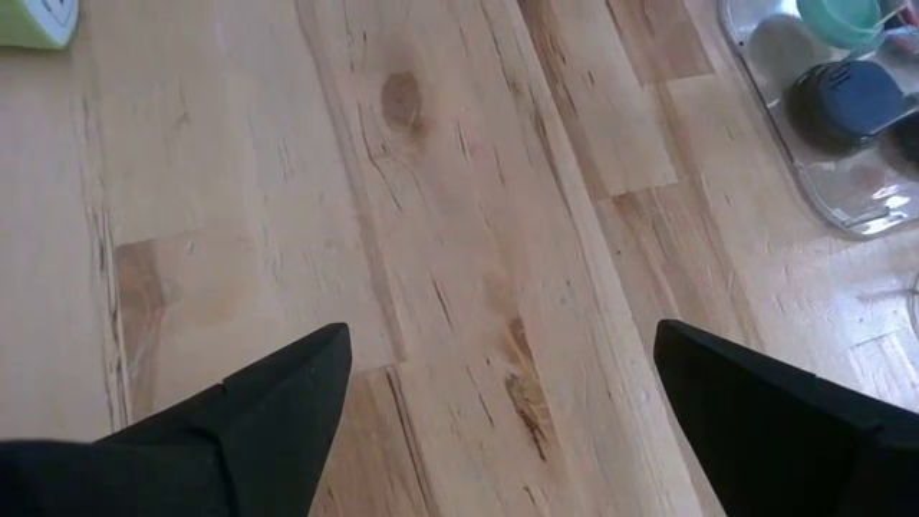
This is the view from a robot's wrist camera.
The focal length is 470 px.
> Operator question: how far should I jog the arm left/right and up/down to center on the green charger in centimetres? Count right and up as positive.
-15.7, 7.6
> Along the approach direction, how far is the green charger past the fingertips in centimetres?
7.9
